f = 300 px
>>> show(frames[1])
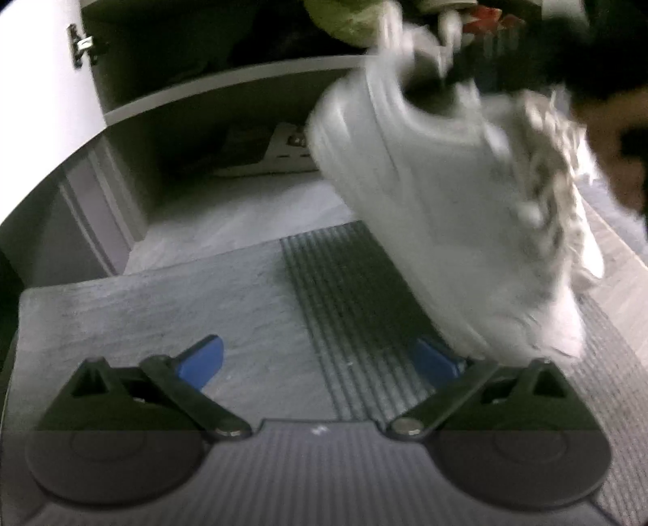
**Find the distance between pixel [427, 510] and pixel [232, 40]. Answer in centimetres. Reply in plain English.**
It's about 66.8 cm.

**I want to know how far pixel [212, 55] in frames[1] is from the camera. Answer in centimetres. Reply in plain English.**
Depth: 44.4 cm.

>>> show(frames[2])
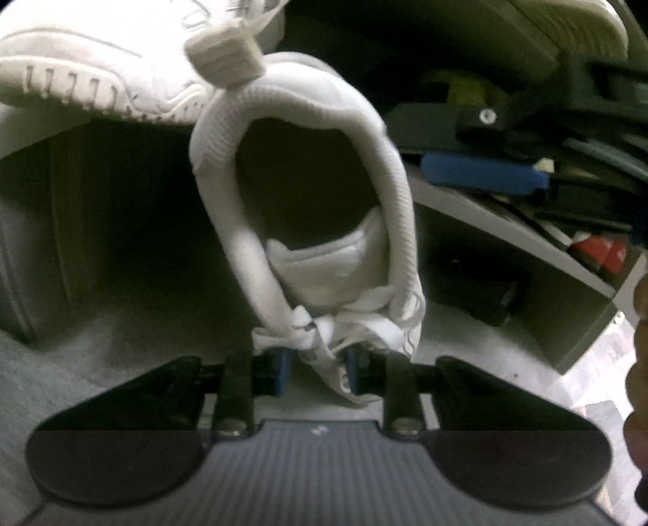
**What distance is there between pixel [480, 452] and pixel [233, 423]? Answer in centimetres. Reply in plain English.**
Looks like 5.6 cm.

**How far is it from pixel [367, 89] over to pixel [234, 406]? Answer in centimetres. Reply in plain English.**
I get 37.8 cm.

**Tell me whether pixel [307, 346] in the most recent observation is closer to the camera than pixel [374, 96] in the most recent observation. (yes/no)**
yes

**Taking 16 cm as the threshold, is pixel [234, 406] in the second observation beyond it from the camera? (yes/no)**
no

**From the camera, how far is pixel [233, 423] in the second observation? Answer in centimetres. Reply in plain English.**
It's 6.3 cm away.

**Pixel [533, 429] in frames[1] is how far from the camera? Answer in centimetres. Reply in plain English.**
I'd estimate 4.9 cm.

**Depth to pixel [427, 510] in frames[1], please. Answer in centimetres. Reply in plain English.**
Maybe 3.6 cm.

